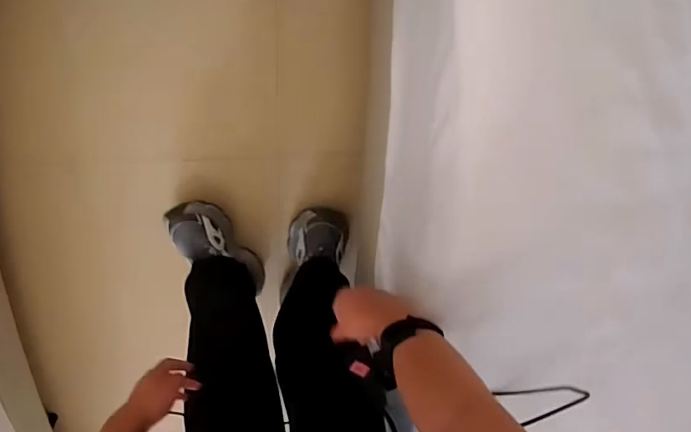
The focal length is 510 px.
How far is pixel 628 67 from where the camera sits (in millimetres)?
458

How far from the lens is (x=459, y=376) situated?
0.428 metres

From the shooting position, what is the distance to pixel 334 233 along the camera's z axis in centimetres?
99.0

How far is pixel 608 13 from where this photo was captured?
0.431 metres

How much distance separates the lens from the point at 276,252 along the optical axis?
3.461 feet

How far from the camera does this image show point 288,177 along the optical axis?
3.355ft

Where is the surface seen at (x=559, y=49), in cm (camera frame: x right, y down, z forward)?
(21.1, -15.4, 44.7)

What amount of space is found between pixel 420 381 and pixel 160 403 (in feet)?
0.915

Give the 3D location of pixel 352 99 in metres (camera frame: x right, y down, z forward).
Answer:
(0.015, -0.228, 0.991)

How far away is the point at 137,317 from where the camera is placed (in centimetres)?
108.1

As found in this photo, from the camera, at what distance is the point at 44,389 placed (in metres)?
1.174

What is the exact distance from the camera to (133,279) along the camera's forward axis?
106.4 centimetres

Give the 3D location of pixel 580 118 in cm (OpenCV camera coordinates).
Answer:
(24.2, -9.3, 48.0)
